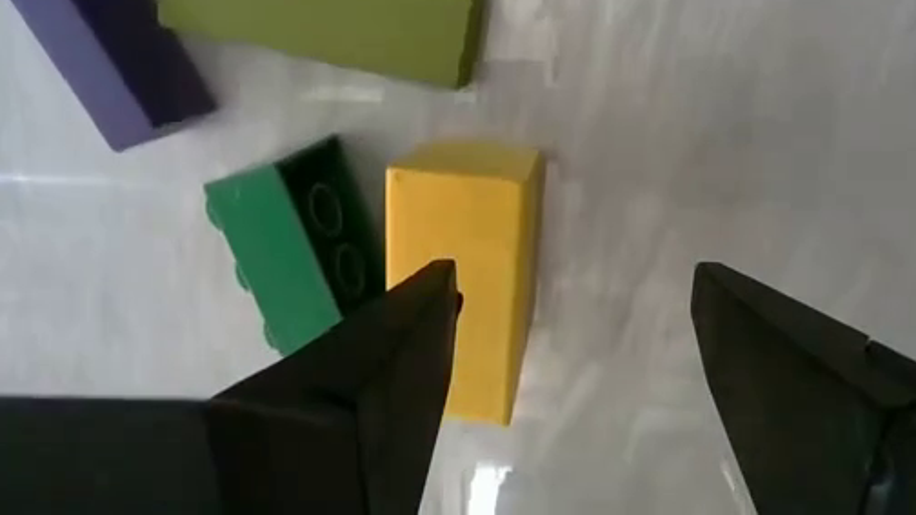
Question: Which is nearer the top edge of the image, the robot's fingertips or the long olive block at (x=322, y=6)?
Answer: the long olive block at (x=322, y=6)

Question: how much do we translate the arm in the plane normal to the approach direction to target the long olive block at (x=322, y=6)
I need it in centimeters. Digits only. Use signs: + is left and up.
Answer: +5.1, +5.0

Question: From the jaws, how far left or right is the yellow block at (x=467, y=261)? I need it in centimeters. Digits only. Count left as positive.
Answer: +1.8

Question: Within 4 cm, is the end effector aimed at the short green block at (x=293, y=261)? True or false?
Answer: false

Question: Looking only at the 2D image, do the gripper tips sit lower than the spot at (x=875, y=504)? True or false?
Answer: false

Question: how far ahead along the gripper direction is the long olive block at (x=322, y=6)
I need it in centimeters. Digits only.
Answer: 3.8

